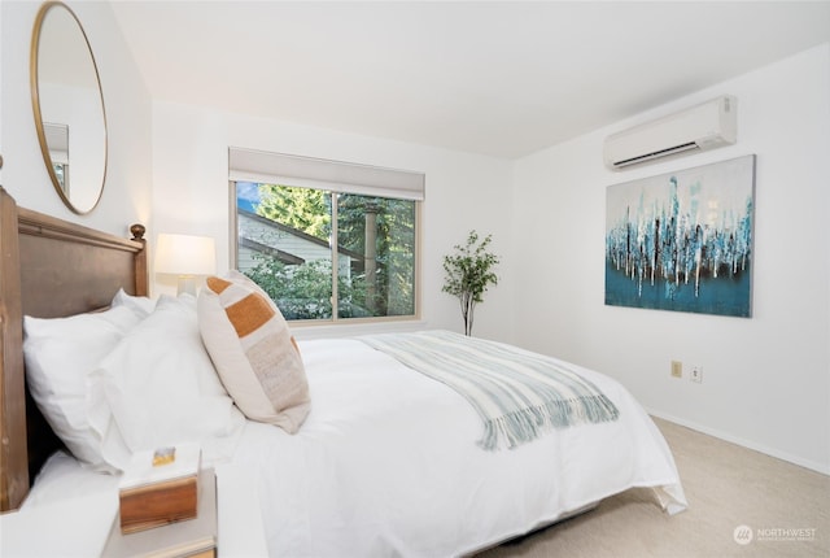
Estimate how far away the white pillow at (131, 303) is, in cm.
152.3
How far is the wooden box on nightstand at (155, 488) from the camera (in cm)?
61.7
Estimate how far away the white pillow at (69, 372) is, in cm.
89.8
